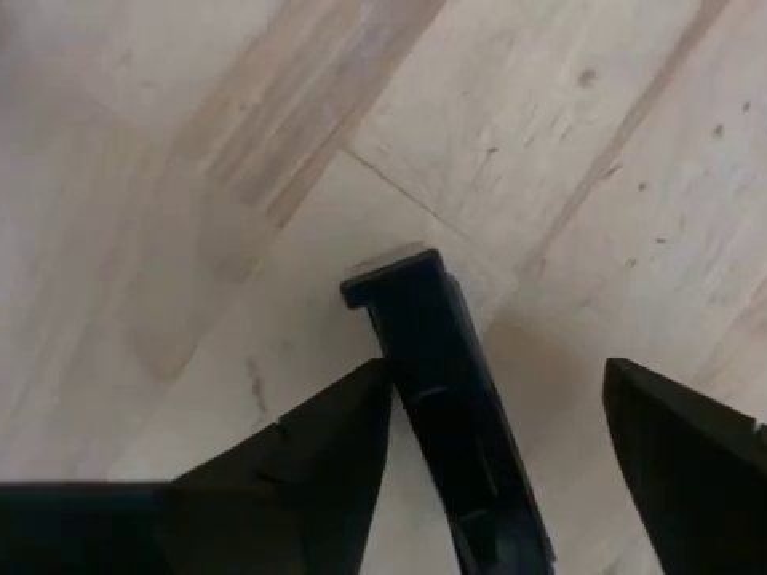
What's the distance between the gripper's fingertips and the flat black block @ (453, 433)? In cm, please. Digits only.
1.6
